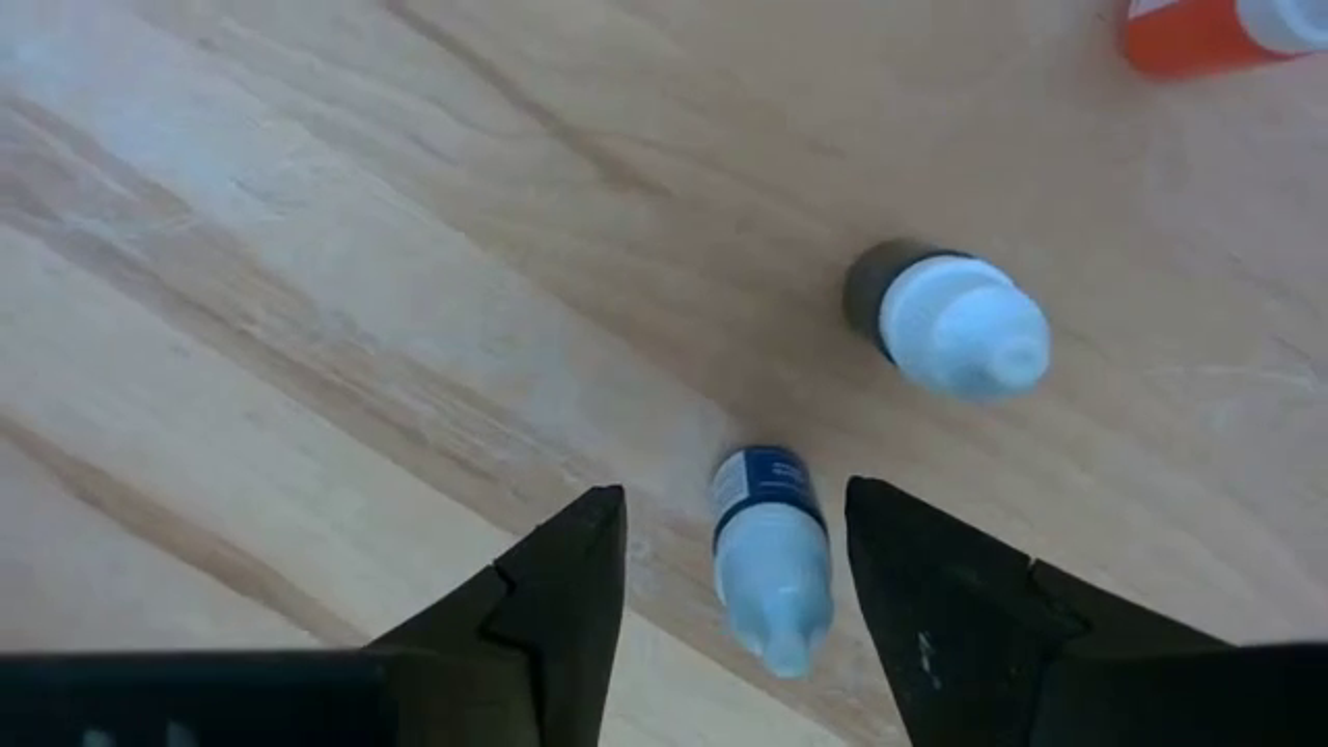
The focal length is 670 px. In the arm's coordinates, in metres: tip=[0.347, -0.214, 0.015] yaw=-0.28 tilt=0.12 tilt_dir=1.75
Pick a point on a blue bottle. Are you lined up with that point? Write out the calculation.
Blue bottle: at (770, 555)
Going straight down, the gripper lands at: (731, 498)
Gap right in the image: about 0.006 m
Gap up in the image: about -0.002 m
Image right, in the arm's axes = (cos(yaw), sin(yaw)) = (cos(-0.28), sin(-0.28)) = (0.961, -0.276)
Image up, in the arm's axes = (-sin(yaw), cos(yaw)) = (0.276, 0.961)
Move = gap right * image right + gap up * image up = 0.006 * (0.961, -0.276) + (-0.002) * (0.276, 0.961) = (0.005, -0.004) m
New position = tip + move = (0.347, -0.214) + (0.005, -0.004) = (0.352, -0.218) m
Distance to move = sqrt(0.005^2 + (-0.004)^2) = 0.006 m
Lined up (within 0.02 m)? 0.006 < 0.02, so yes
